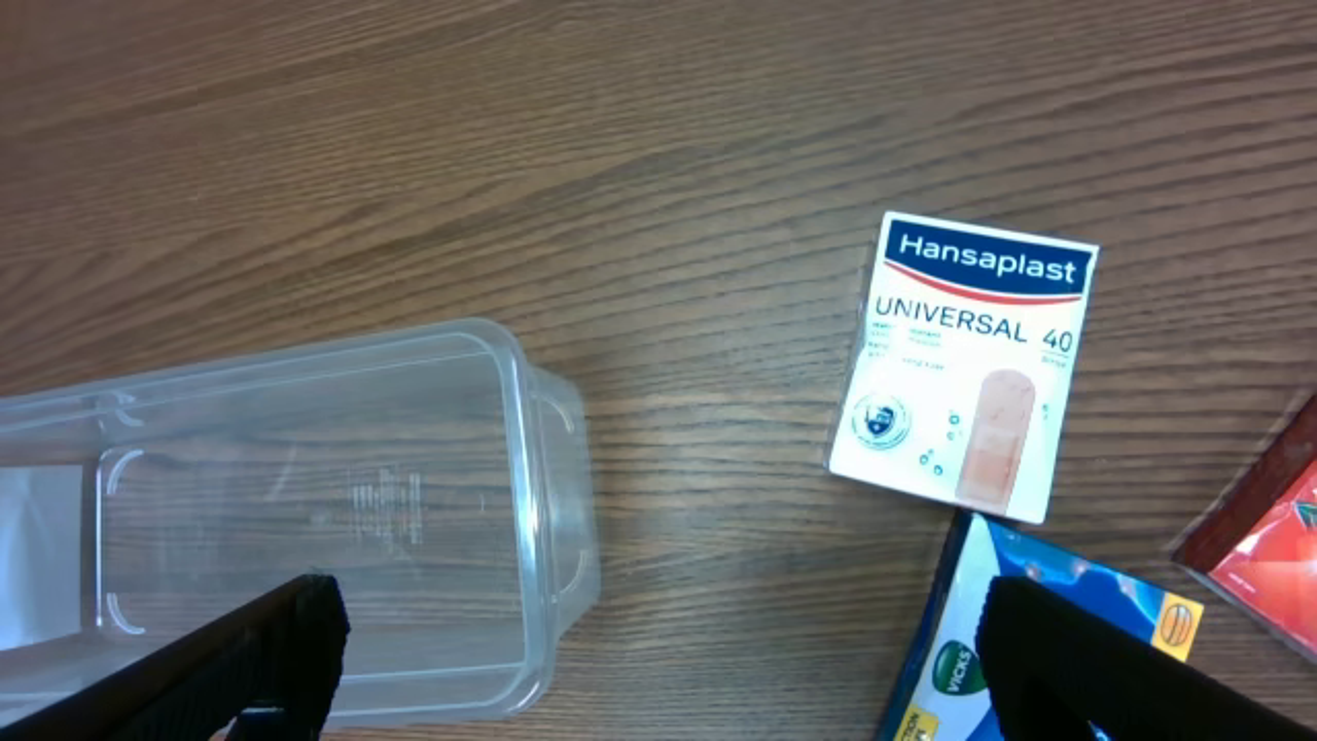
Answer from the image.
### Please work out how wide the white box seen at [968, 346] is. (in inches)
3.0

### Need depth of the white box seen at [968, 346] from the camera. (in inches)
9.8

